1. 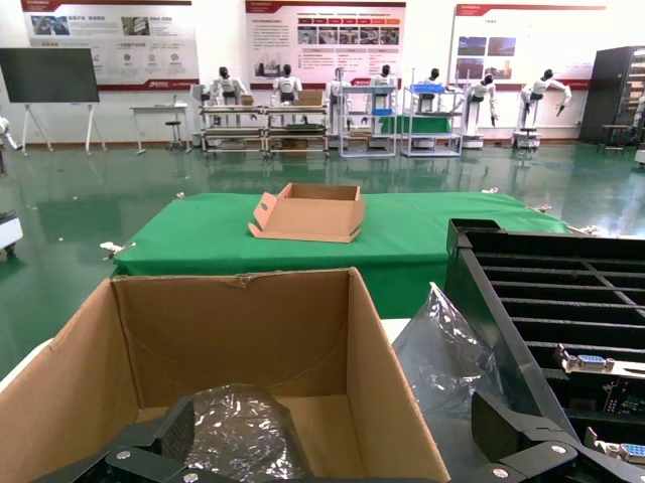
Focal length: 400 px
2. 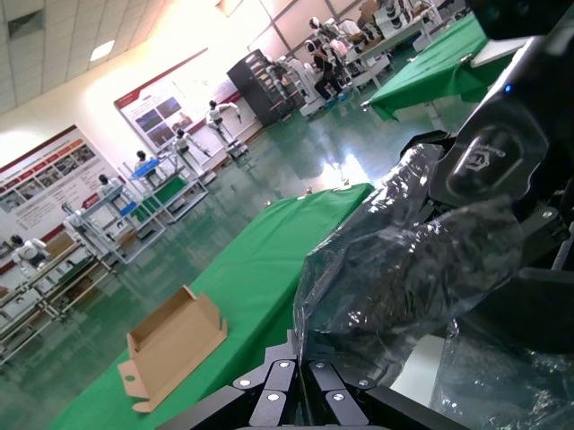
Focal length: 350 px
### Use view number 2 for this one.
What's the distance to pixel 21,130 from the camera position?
approx. 6.39 m

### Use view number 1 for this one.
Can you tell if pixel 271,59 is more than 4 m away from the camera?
yep

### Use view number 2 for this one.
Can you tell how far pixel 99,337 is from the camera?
approx. 4.19 m

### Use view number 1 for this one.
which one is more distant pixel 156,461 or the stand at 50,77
the stand at 50,77

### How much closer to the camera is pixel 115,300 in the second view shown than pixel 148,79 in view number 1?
1.06 m

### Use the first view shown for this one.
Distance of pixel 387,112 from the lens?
approx. 5.64 m

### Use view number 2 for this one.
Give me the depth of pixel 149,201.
approx. 6.42 m

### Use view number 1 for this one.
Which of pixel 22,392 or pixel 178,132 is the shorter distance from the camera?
pixel 22,392

